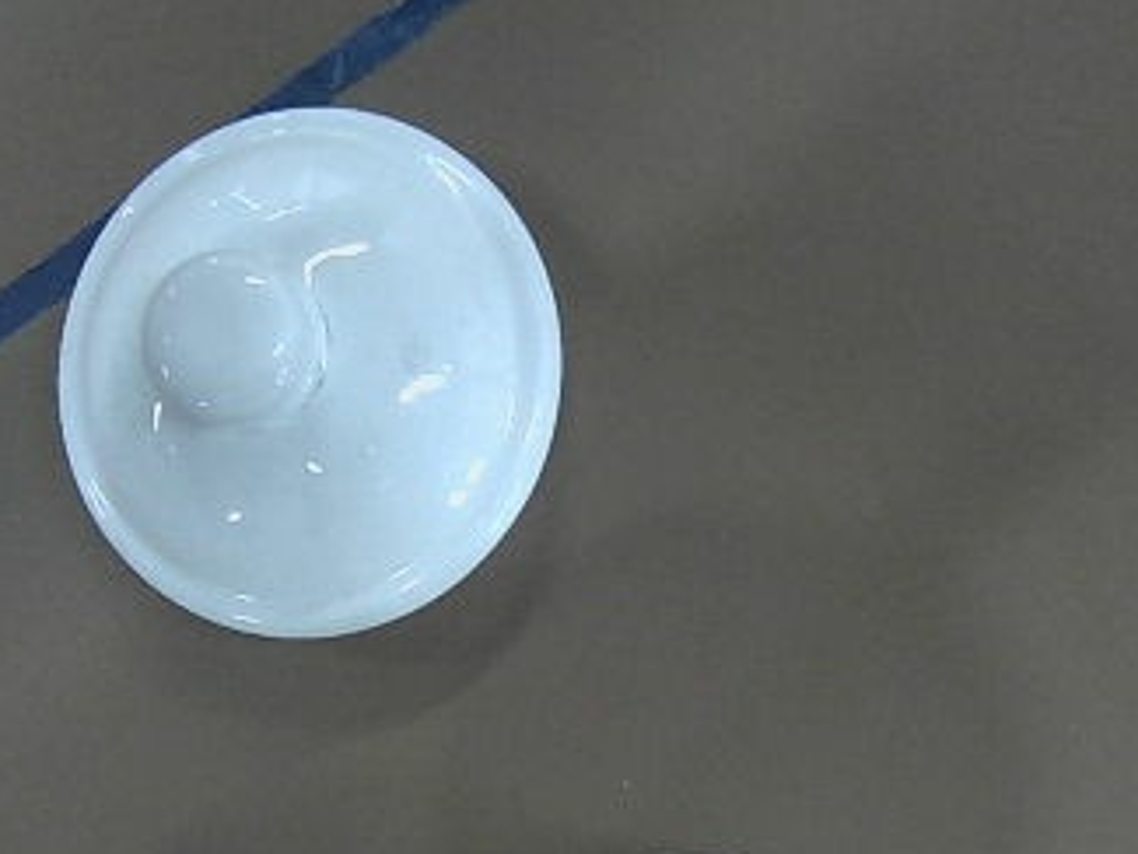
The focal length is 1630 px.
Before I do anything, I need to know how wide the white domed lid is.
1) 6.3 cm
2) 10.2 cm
2
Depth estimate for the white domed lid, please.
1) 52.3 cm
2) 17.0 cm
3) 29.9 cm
3
